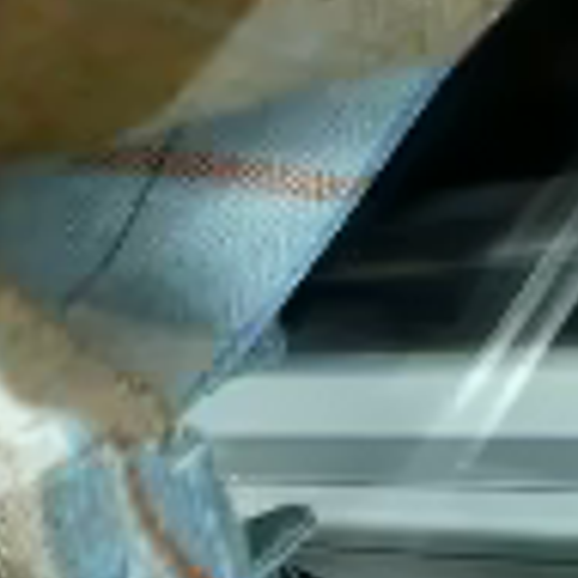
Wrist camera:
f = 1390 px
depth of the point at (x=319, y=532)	8.6 inches.
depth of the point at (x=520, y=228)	7.1 inches.
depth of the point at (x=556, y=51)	6.6 inches.
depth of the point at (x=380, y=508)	8.3 inches.
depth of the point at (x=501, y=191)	7.0 inches.
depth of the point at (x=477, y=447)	7.8 inches.
